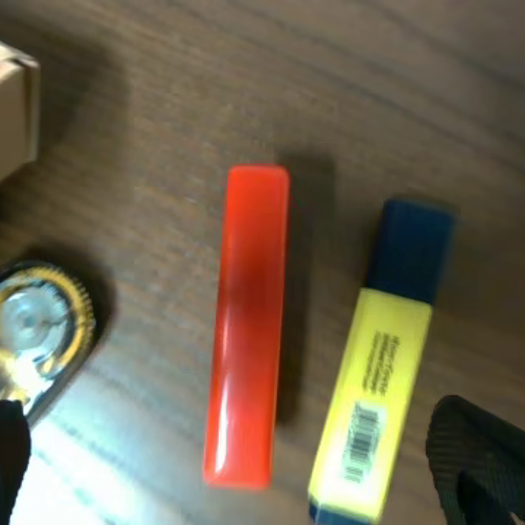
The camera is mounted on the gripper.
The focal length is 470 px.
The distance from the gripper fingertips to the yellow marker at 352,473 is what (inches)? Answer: 3.4 in
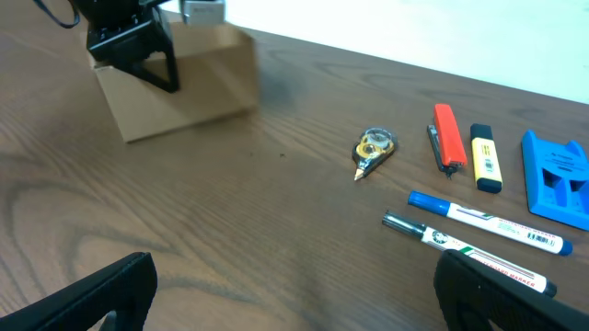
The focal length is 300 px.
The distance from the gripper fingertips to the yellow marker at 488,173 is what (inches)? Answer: 12.5 in
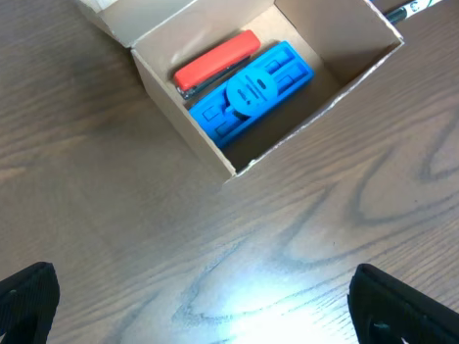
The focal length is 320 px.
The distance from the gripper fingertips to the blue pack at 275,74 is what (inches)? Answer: 11.5 in
